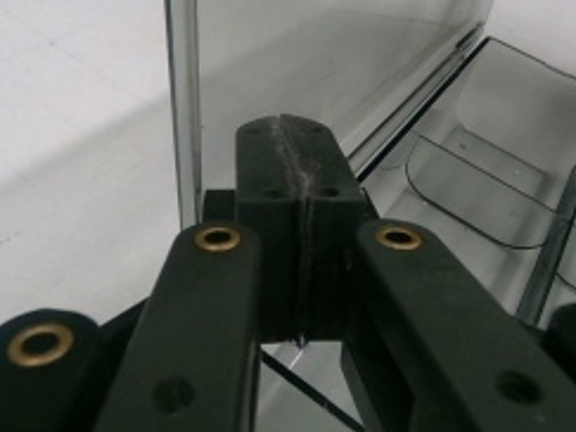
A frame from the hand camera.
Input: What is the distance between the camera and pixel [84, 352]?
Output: approx. 2 inches
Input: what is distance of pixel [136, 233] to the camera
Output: approx. 7 inches
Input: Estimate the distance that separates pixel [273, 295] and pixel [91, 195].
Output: approx. 4 inches
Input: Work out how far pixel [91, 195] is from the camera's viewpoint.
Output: approx. 7 inches
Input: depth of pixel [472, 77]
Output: approx. 9 inches
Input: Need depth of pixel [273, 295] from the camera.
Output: approx. 3 inches
